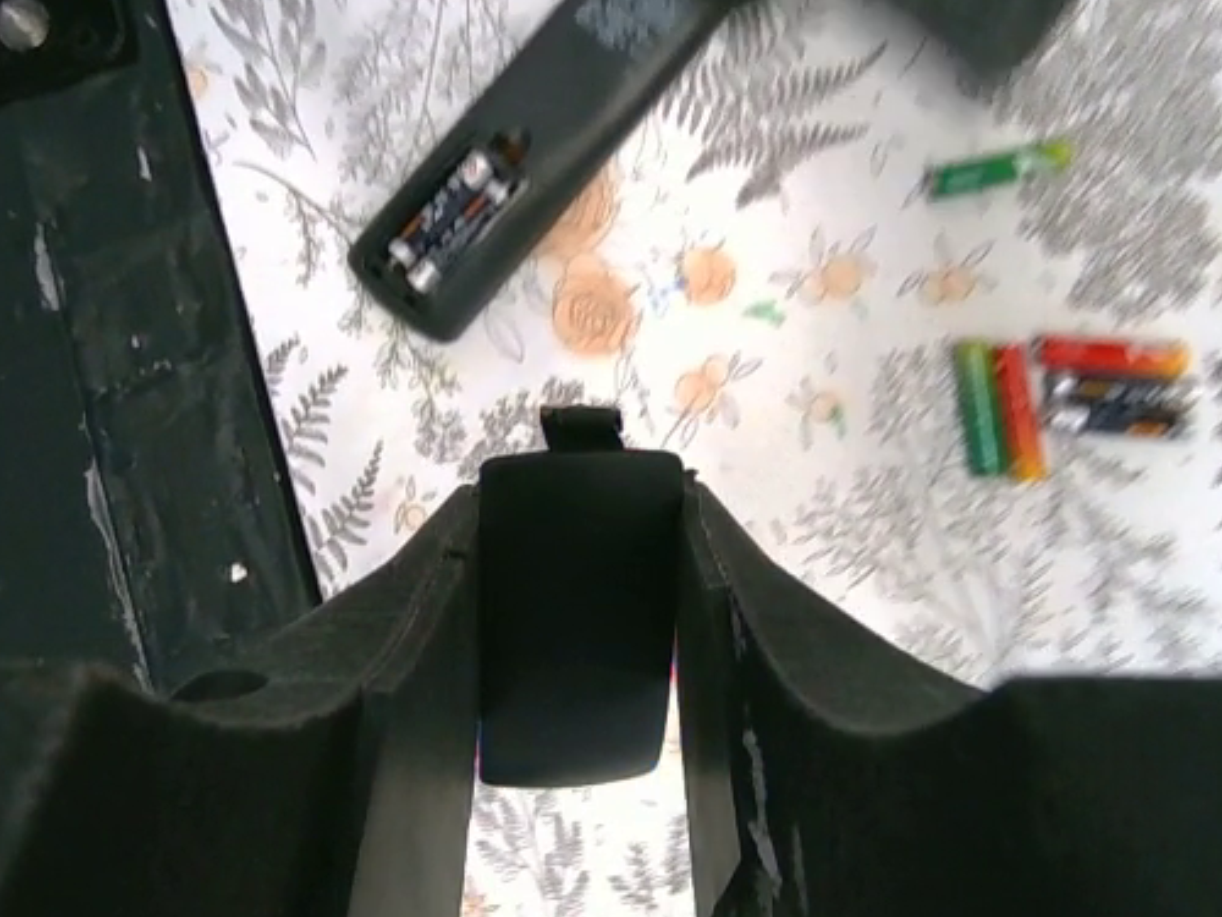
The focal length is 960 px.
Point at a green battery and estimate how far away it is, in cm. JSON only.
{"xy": [986, 172], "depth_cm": 30.1}
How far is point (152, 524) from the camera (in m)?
0.332
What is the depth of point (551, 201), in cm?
31.0
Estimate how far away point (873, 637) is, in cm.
8.7
